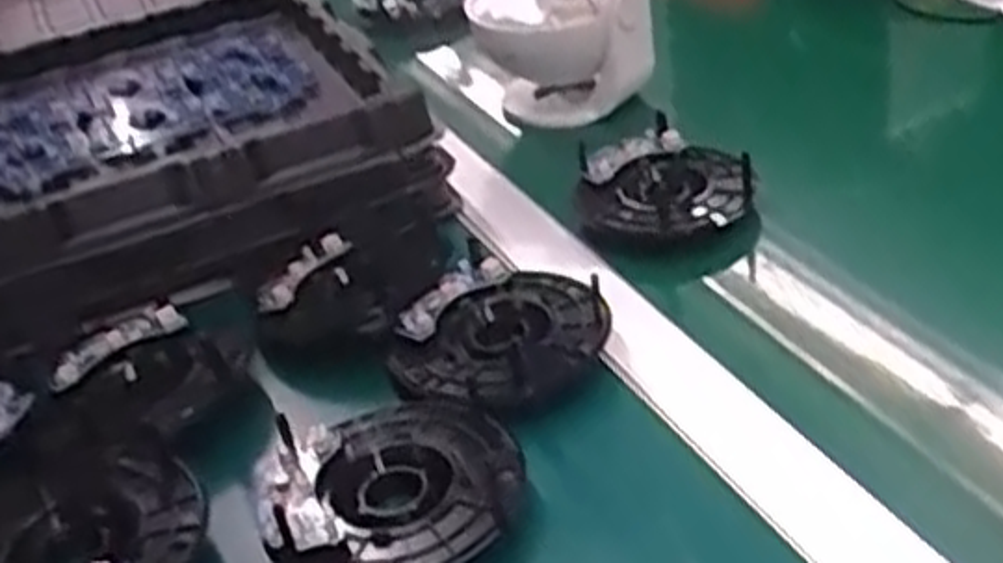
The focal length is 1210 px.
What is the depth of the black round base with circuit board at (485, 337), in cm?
54.9
